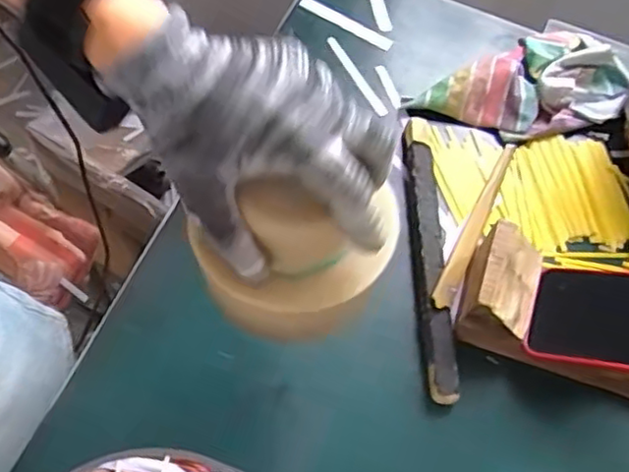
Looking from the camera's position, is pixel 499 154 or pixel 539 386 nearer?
pixel 539 386

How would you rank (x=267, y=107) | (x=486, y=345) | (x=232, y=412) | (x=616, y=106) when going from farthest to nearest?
(x=616, y=106), (x=486, y=345), (x=232, y=412), (x=267, y=107)

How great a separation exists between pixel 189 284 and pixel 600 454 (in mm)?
343

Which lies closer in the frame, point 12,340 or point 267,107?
point 267,107

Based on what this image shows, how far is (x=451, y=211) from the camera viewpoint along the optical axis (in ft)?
1.962

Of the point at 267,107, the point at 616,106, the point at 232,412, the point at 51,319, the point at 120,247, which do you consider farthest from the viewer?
the point at 120,247

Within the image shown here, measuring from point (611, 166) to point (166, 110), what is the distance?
502mm

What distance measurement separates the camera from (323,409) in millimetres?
501

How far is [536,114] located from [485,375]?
272mm

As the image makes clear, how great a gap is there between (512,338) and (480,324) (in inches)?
1.04

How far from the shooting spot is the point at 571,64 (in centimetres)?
67.8

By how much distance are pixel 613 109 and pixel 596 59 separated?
0.179 feet

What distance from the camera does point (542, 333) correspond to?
0.552 meters

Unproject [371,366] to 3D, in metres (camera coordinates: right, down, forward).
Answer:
(0.045, 0.104, 0.527)

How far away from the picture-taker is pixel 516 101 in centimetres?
65.5

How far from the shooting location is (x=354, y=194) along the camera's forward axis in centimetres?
30.8

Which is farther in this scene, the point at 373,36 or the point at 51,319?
the point at 373,36

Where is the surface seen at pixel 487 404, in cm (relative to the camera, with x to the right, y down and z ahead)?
(13.6, 13.3, 52.5)

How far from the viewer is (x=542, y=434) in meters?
0.523

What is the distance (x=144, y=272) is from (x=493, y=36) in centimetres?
46.2

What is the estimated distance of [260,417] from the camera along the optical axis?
49.1 cm

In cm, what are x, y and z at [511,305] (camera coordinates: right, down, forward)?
(15.1, 5.3, 51.6)

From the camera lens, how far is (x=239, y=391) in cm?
49.3
